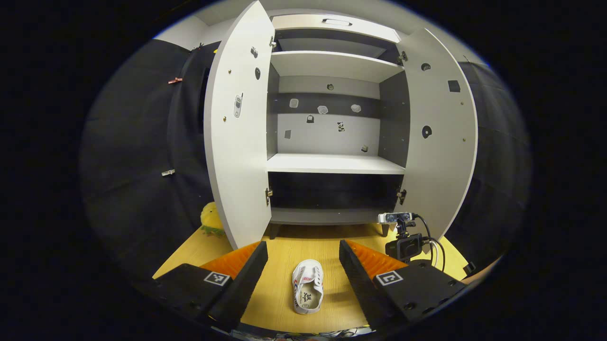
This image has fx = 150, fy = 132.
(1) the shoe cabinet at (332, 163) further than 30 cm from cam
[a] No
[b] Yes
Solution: [b] Yes
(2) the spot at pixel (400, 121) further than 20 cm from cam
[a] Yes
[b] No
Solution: [a] Yes
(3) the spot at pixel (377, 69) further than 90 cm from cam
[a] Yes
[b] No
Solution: [b] No
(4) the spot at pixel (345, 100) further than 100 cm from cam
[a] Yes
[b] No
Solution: [b] No
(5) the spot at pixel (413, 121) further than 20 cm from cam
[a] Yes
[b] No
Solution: [a] Yes
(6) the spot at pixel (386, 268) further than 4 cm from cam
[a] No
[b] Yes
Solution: [b] Yes
